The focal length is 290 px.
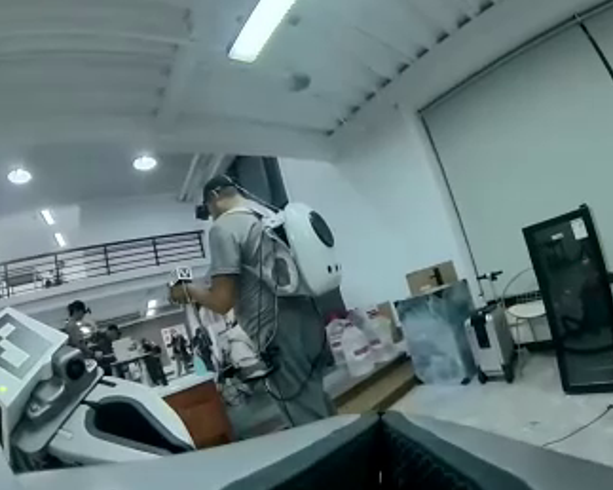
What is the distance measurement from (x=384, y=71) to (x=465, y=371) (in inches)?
115.51

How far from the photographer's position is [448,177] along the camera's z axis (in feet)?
8.607

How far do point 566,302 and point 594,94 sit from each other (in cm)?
183.0

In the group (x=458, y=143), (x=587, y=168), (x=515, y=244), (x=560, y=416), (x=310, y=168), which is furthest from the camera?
(x=310, y=168)

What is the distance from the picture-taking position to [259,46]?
166.8 cm

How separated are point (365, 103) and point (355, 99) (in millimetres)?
136

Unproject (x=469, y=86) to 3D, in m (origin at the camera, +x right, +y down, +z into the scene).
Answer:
(1.502, -1.612, 2.321)

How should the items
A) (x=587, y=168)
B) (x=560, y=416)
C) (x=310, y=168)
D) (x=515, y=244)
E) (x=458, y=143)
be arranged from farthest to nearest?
(x=310, y=168), (x=458, y=143), (x=515, y=244), (x=587, y=168), (x=560, y=416)

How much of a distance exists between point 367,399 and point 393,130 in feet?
8.892

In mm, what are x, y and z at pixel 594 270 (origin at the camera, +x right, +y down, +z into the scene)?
(1450, 101, 981)

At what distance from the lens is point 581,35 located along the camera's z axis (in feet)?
4.591

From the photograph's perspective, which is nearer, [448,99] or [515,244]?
[515,244]

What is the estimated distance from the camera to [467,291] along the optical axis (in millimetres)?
2245

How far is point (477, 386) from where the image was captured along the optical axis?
69.41 inches

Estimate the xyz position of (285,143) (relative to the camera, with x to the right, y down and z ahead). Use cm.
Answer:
(-25.7, -113.4, 320.4)

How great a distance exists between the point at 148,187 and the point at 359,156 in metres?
6.457

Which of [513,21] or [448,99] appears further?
[448,99]

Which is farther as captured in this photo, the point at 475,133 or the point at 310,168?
the point at 310,168

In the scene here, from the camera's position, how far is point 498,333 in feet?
5.480

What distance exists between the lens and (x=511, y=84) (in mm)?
1988

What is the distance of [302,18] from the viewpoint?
1.898m

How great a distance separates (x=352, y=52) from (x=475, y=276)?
7.865 feet

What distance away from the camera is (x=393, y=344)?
2.934 metres
